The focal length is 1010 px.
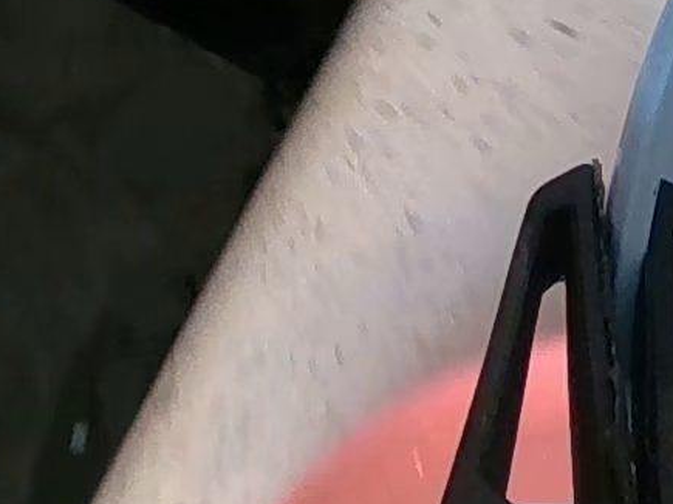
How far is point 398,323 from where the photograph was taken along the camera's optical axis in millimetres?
244

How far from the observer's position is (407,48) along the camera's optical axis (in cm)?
23.2

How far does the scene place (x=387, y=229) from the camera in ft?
0.787

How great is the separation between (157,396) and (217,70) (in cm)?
7.7

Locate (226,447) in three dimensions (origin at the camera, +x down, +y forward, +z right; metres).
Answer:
(0.046, 0.247, -0.025)

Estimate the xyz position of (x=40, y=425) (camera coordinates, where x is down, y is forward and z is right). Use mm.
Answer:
(39, 242, -65)

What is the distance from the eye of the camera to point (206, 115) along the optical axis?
0.761 feet

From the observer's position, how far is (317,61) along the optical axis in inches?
9.12

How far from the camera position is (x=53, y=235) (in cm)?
23.6

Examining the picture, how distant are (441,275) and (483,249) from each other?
12mm

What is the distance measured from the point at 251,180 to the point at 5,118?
0.174ft

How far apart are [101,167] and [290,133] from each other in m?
0.042

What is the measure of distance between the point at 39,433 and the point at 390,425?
0.079 meters

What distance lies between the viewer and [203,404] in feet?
0.805

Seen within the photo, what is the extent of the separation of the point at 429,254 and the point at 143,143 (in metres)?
0.069

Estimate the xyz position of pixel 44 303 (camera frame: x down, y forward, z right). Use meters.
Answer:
(0.011, 0.238, -0.063)

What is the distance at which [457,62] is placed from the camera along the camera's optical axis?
0.763ft

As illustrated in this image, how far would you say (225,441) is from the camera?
247 mm
